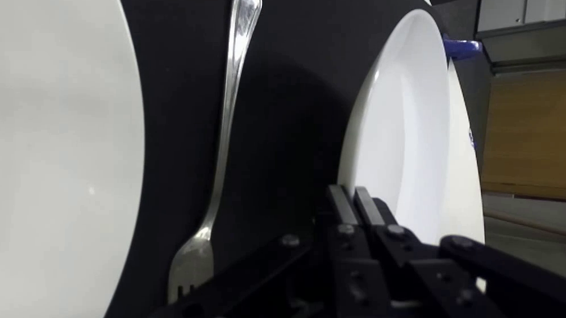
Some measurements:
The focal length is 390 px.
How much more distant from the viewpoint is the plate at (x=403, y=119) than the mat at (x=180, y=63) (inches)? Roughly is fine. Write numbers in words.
four inches
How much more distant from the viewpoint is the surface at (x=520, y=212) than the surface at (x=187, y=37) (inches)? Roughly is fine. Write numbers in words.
one hundred twenty-three inches
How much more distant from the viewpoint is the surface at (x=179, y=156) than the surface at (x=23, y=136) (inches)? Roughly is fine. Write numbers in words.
two inches
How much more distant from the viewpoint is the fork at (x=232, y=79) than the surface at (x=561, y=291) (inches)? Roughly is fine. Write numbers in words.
three inches
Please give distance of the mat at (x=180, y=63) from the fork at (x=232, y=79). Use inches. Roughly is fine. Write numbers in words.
one inch
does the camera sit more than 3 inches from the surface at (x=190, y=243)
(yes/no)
yes
